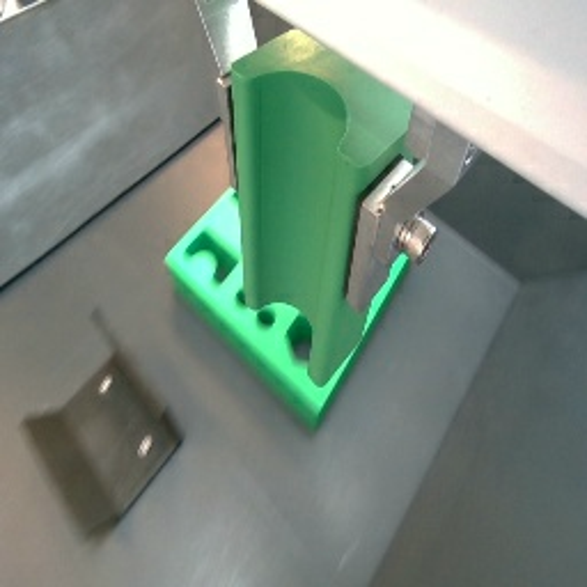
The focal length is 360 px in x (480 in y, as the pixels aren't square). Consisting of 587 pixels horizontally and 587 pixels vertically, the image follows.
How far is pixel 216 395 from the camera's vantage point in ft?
1.349

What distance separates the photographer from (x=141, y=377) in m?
0.358

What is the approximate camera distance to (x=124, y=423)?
1.274 feet

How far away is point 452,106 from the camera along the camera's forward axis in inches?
2.71

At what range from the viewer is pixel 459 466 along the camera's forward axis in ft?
1.168

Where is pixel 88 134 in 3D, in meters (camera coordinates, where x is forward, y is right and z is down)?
(0.510, -0.285, -0.172)

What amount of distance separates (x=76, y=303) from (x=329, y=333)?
42.2cm

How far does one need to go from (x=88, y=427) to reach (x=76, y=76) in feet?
1.214

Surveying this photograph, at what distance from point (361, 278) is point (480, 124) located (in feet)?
0.202

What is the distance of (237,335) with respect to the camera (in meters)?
0.398

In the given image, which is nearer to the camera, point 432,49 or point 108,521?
point 432,49

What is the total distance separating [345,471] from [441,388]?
0.139m

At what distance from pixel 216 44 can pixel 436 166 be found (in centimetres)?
8.9

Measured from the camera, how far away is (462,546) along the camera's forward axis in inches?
11.91

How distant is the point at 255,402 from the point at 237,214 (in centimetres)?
18.0

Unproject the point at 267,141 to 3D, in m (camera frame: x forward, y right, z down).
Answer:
(0.142, -0.008, -0.045)

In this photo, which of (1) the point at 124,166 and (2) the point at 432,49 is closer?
(2) the point at 432,49

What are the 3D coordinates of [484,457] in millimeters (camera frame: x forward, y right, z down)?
(346, 193, 120)

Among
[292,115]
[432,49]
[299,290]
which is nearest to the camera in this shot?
[432,49]

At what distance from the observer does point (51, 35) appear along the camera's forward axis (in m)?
0.488

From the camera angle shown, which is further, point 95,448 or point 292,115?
point 95,448

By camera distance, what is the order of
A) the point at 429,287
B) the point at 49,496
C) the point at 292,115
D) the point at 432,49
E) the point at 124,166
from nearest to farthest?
the point at 432,49
the point at 292,115
the point at 49,496
the point at 429,287
the point at 124,166

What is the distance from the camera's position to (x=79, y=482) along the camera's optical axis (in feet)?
1.138
